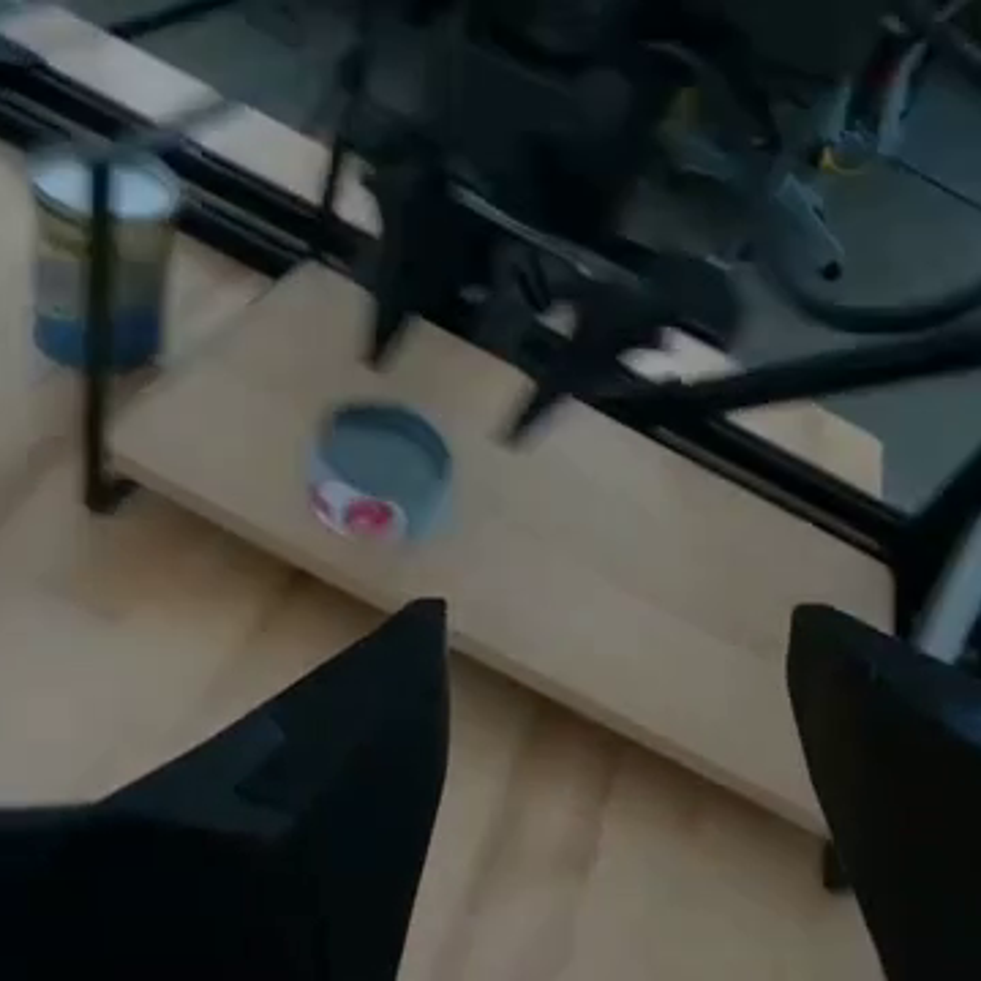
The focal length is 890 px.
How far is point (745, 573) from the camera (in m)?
0.492
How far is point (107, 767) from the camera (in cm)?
34.0
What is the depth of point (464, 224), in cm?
38.0
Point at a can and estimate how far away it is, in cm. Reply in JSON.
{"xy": [382, 461], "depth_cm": 39.3}
